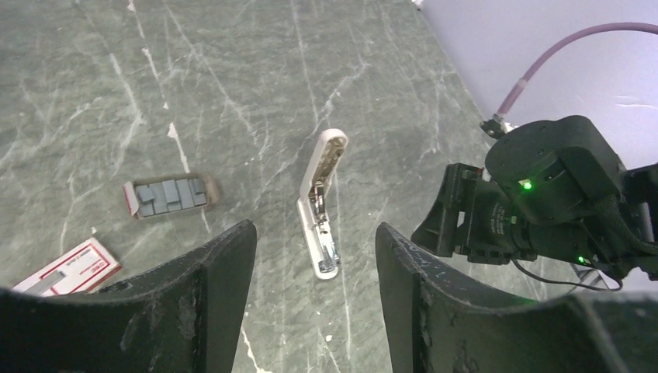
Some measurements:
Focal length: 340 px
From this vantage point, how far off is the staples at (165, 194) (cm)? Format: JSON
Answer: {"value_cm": 35.7}
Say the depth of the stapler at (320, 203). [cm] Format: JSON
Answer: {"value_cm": 39.7}
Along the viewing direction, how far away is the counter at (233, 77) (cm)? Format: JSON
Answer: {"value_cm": 46.5}
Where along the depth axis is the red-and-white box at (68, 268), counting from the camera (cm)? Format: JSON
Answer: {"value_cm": 28.5}
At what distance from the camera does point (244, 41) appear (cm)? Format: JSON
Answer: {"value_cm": 50.1}
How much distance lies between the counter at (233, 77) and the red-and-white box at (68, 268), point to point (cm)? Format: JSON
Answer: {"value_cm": 30.1}
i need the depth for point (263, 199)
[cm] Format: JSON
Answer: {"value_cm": 41.0}
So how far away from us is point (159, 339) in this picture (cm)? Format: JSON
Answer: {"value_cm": 6.4}
